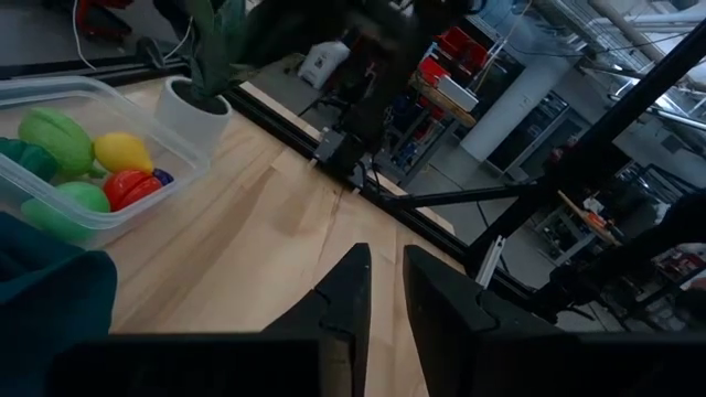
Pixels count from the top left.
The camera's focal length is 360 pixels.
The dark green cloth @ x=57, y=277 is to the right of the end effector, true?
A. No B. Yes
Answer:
A. No
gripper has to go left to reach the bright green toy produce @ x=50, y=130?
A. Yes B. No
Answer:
A. Yes
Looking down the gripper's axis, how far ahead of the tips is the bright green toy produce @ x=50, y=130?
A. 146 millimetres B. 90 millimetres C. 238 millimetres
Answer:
C. 238 millimetres
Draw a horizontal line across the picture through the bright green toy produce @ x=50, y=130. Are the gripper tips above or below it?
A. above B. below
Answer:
B. below
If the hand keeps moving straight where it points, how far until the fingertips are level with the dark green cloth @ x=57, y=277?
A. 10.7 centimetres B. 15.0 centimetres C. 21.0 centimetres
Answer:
A. 10.7 centimetres
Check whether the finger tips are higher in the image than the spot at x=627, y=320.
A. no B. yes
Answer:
B. yes
